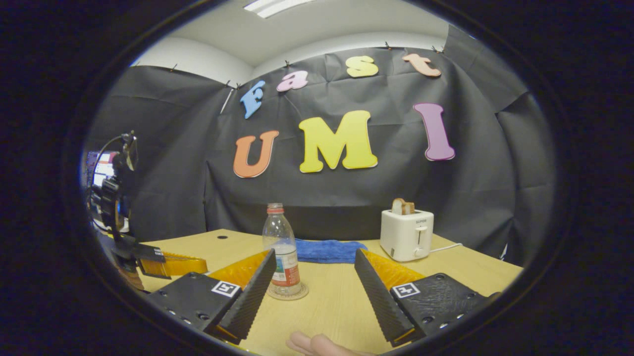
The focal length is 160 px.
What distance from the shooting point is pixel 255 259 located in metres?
0.113

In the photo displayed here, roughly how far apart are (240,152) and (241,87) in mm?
957

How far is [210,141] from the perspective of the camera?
44.03 inches

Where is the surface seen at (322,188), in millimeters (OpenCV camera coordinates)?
(18, 32, 706)

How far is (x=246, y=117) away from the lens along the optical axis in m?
1.059

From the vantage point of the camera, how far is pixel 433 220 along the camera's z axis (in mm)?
349

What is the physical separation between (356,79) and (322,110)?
12.41 inches

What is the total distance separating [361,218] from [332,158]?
12.71 inches

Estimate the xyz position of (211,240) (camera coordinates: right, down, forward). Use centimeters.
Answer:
(-49.4, 31.0, 57.4)

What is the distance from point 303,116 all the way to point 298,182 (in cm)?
41.5

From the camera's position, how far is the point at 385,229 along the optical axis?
0.506 meters

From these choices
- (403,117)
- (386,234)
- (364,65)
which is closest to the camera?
(386,234)

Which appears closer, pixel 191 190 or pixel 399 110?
pixel 399 110

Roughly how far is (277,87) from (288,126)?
0.498 m

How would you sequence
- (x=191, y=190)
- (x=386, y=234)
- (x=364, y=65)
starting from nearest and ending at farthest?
(x=386, y=234) < (x=364, y=65) < (x=191, y=190)

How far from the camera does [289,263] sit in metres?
0.249

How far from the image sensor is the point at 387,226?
1.597 ft

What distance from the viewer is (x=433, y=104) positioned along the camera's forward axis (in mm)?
479

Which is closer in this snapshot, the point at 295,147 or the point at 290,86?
the point at 295,147

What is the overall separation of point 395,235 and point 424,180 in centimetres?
29.3

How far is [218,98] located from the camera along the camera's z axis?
3.867 ft

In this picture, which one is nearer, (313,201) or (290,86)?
(313,201)

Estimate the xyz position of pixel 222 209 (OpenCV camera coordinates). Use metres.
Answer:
(-0.673, 0.221, 0.970)
